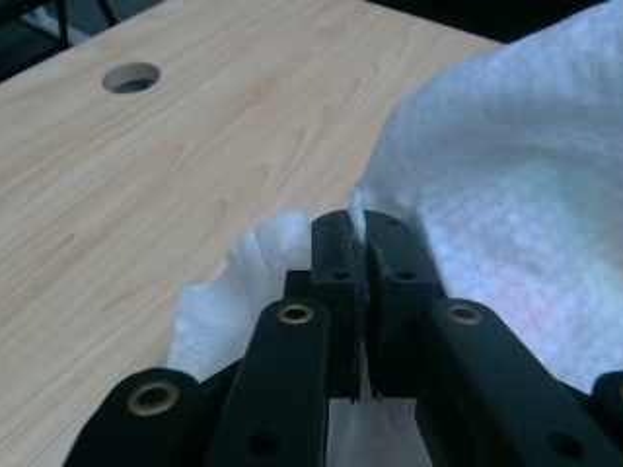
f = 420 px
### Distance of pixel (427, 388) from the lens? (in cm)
Looking through the camera, pixel (427, 388) is about 7.5 centimeters away.

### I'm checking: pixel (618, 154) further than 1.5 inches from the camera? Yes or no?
yes

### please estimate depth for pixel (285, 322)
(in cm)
Looking through the camera, pixel (285, 322) is about 7.2 centimeters away.

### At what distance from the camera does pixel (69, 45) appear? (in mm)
Looking through the camera, pixel (69, 45) is about 1379 millimeters away.

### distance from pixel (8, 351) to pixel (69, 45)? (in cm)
The direct distance between pixel (8, 351) and pixel (69, 45) works out to 148.4 centimeters.

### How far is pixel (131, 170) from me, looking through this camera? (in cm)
Relative to the camera, pixel (131, 170) sits at a depth of 30.1 centimeters.

